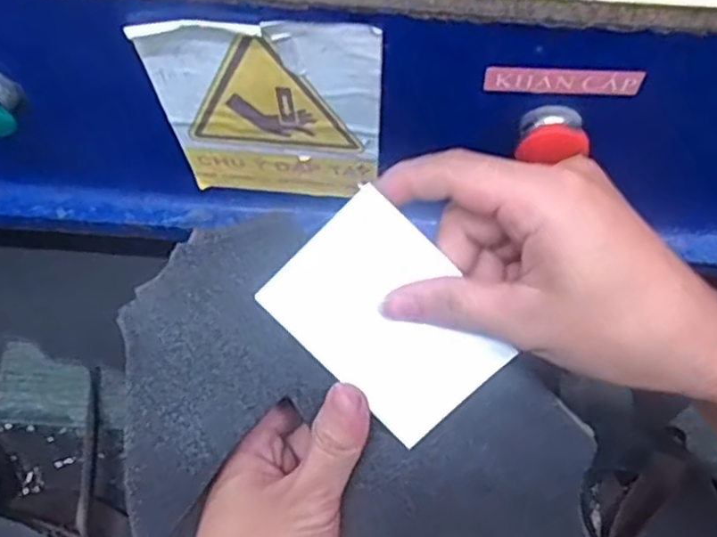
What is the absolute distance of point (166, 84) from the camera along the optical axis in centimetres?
38.9

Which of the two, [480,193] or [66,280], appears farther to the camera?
[66,280]

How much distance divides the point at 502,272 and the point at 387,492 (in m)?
0.114

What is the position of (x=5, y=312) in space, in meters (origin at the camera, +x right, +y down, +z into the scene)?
(-0.343, 0.044, 0.670)

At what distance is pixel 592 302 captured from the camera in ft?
0.823

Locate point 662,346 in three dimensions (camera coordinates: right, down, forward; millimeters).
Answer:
(116, 30, 249)

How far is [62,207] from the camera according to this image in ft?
1.691

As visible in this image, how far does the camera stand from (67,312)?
27.03 inches

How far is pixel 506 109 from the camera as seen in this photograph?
15.04 inches

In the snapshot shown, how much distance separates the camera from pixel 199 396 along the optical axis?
291 millimetres

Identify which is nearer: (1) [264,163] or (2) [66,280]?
(1) [264,163]

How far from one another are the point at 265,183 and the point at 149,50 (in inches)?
5.28

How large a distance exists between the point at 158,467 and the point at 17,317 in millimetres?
464

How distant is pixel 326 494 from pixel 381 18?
22.1 centimetres

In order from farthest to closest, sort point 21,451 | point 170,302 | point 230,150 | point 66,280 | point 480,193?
point 66,280 > point 21,451 > point 230,150 > point 170,302 > point 480,193

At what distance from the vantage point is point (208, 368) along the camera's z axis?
295mm

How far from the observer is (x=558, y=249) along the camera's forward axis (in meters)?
0.250

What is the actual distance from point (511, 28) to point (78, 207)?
0.348 m

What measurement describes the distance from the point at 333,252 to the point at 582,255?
0.357 ft

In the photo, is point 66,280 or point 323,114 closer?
point 323,114

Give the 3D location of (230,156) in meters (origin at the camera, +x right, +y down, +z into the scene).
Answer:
(-0.084, -0.074, 0.455)

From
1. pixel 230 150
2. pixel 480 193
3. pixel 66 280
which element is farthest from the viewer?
pixel 66 280

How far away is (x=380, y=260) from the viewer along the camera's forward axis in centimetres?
30.1
